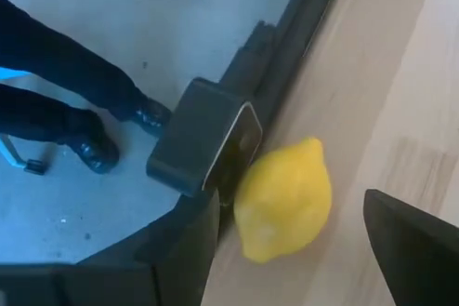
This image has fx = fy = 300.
Along the approach direction, how far must the gripper still advance to reach the lemon? Report lengths in cm. Round it. Answer in JSON. Answer: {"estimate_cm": 2}
